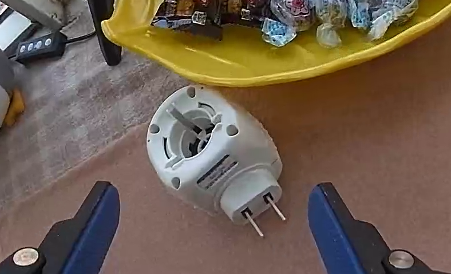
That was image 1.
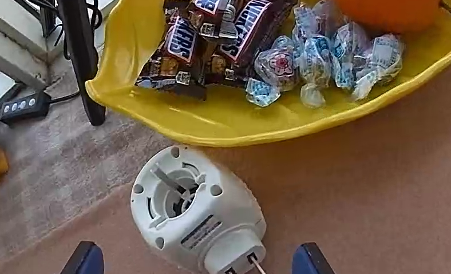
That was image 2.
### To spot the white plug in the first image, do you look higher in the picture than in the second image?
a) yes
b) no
a

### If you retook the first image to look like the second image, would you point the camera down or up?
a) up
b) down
a

